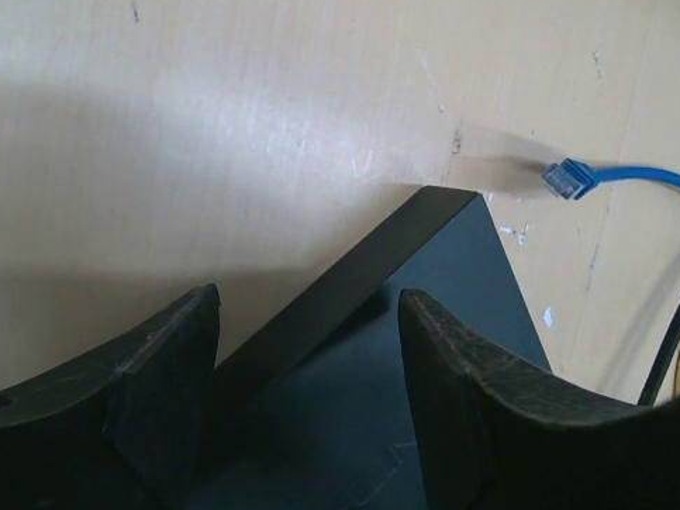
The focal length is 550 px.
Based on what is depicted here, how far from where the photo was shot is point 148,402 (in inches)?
3.77

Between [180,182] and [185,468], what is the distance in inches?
2.73

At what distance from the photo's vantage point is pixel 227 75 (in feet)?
0.47

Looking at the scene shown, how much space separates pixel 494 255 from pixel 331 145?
0.06 meters

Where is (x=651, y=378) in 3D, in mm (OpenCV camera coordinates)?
(162, 64, 289)

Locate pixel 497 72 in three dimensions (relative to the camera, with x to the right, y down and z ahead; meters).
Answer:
(0.057, -0.066, 0.197)

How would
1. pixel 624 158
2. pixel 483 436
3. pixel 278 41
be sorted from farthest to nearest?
pixel 624 158 → pixel 278 41 → pixel 483 436

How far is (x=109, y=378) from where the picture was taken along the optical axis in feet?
0.28

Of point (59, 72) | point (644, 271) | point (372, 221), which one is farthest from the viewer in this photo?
point (644, 271)

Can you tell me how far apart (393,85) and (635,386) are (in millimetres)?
222

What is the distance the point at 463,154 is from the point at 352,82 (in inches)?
2.09

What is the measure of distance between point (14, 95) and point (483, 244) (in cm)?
13.3

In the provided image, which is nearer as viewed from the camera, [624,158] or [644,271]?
[624,158]

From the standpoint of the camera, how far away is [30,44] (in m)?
0.12

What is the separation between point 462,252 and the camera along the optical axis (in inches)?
6.65

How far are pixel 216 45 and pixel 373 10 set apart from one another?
5.3cm

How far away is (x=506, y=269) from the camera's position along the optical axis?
0.593 feet

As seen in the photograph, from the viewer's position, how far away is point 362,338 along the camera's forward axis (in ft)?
0.50

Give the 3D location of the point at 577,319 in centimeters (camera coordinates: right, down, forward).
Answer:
(10.8, 2.9, 25.3)

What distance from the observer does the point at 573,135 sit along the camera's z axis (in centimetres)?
22.7

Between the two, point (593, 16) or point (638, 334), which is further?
point (638, 334)

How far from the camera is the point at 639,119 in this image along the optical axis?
9.93 inches
